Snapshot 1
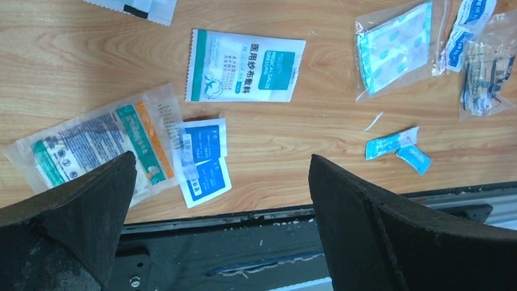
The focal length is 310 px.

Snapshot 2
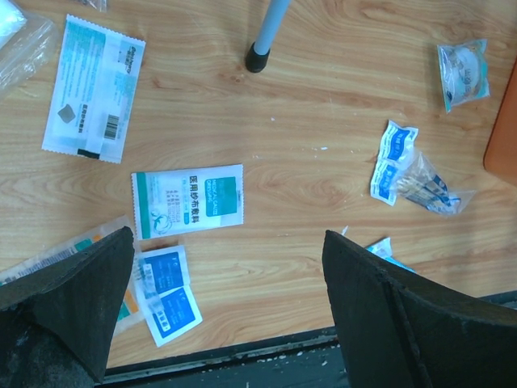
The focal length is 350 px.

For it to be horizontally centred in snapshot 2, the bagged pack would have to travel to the left.
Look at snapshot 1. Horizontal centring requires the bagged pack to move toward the left.
